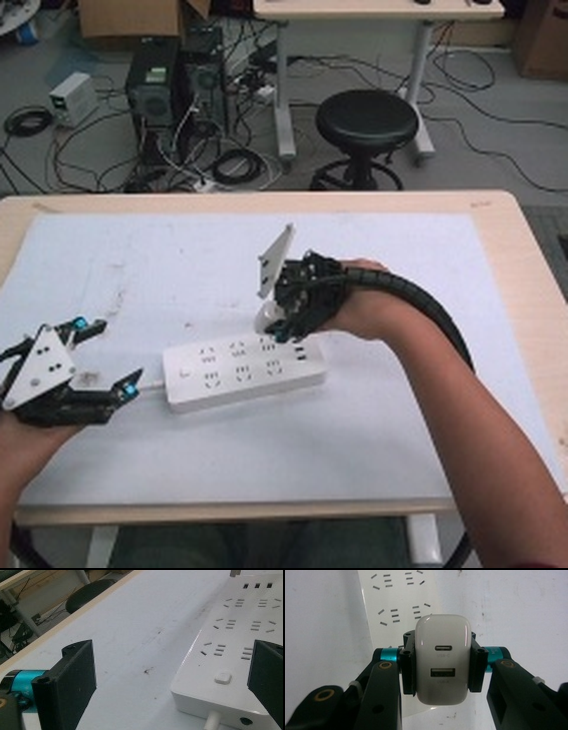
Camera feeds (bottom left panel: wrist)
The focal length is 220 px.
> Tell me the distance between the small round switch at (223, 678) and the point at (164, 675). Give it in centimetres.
8.2 cm
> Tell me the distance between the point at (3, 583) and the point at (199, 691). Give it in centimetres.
134.5 cm
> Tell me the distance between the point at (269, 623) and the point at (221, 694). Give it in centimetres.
10.0 cm
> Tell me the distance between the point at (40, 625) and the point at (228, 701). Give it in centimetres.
224.1 cm
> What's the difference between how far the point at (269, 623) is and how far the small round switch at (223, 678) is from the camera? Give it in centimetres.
3.4 cm
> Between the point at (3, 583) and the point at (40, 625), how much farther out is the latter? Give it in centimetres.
93.6 cm
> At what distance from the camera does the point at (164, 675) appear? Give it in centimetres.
25.1 cm
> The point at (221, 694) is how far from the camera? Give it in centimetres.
17.3 cm
